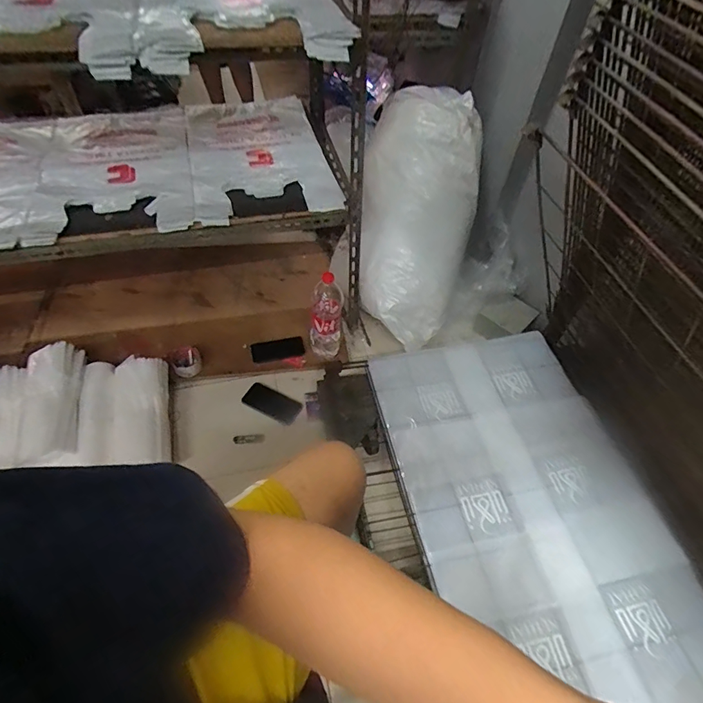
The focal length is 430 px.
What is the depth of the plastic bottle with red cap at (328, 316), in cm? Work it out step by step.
Opposite edges: (328, 271), (324, 360)
Physical size across the line of sight ~ 25.3 cm
Size in the image = sqrt((328 - 324)**2 + (360 - 271)**2) = 89 px
Depth = focal length * physical size / size in the image = 430 * 25.3 / 89 = 122.2 cm
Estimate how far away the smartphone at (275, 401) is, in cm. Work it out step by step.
Opposite edges: (247, 391), (298, 416)
Physical size across the line of sight ~ 16.7 cm
Size in the image = sqrt((298 - 247)**2 + (416 - 391)**2) = 57 px
Depth = focal length * physical size / size in the image = 430 * 16.7 / 57 = 126.0 cm
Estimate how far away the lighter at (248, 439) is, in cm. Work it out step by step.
Opposite edges: (232, 440), (264, 438)
Physical size across the line of sight ~ 9.0 cm
Size in the image = sqrt((264 - 232)**2 + (440 - 438)**2) = 32 px
Depth = focal length * physical size / size in the image = 430 * 9.0 / 32 = 120.9 cm
